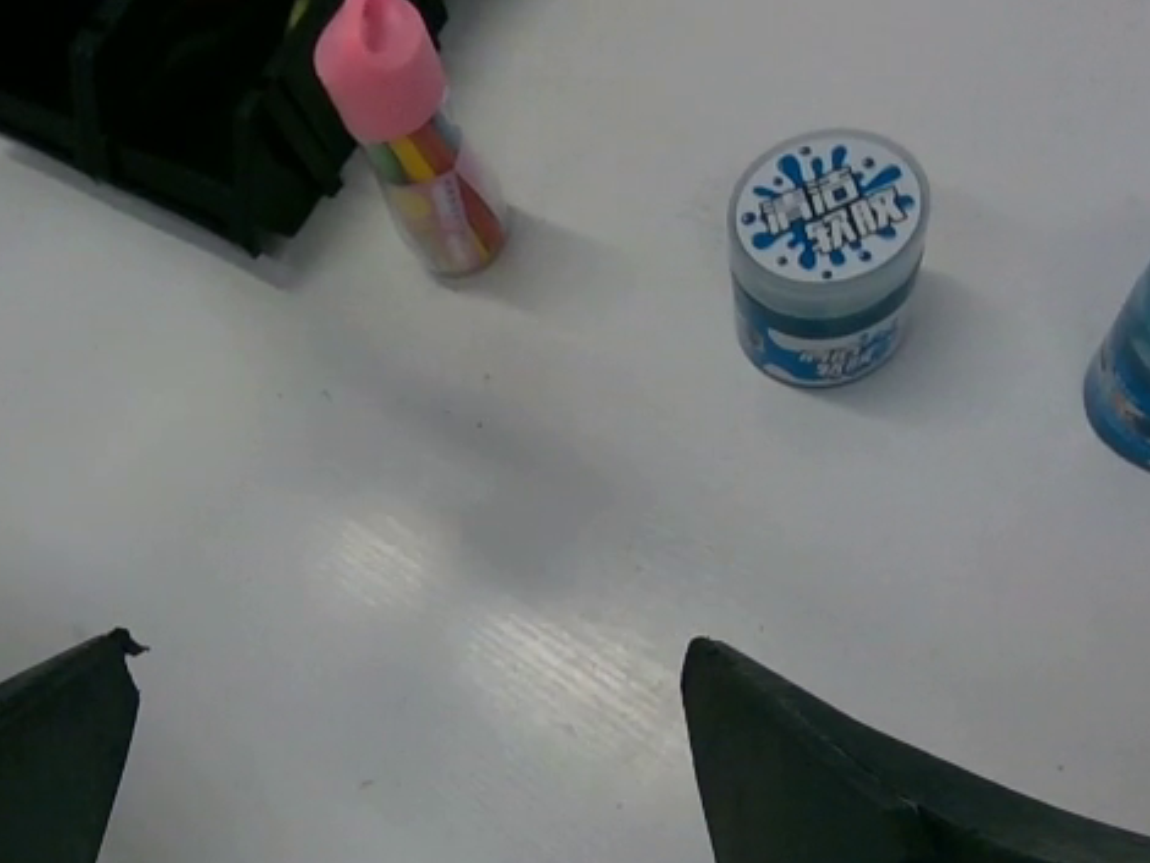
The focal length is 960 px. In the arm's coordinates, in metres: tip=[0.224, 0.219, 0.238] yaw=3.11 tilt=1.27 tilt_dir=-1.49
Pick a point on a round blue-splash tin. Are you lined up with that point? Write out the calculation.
Round blue-splash tin: at (830, 213)
Spot straight below the gripper: (641, 807)
Offset right in the image ≈ 0.088 m
Offset up in the image ≈ 0.180 m
Image right, in the arm's axes = (cos(yaw), sin(yaw)) = (cos(3.11), sin(3.11)) = (-1.000, 0.032)
Image up, in the arm's axes = (-sin(yaw), cos(yaw)) = (-0.032, -1.000)
Move = offset right · image right + offset up · image up = 0.088 · (-1.000, 0.032) + 0.180 · (-0.032, -1.000) = (-0.094, -0.177) m
Goal = tip + move = (0.224, 0.219) + (-0.094, -0.177) = (0.130, 0.042) m
Distance to move = √((-0.094)² + (-0.177)²) = 0.200 m
Lined up (within 0.02 m)? 0.200 ≥ 0.02, so no
